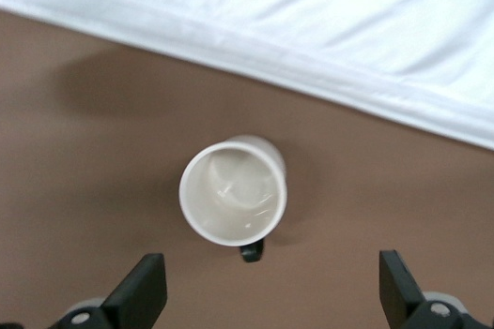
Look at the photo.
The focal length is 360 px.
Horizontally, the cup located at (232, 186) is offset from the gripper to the left.
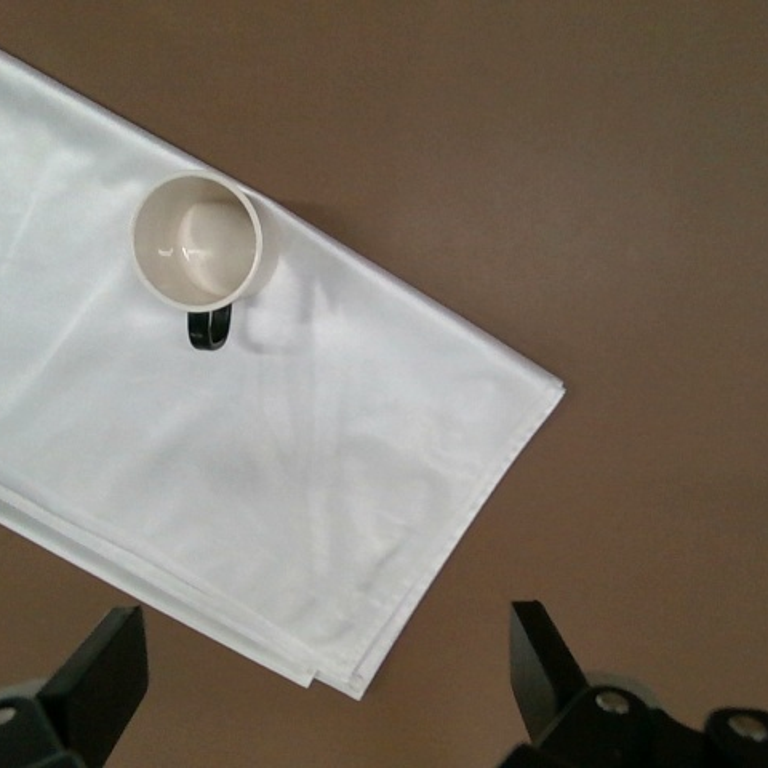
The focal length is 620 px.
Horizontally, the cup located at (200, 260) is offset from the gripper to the left.
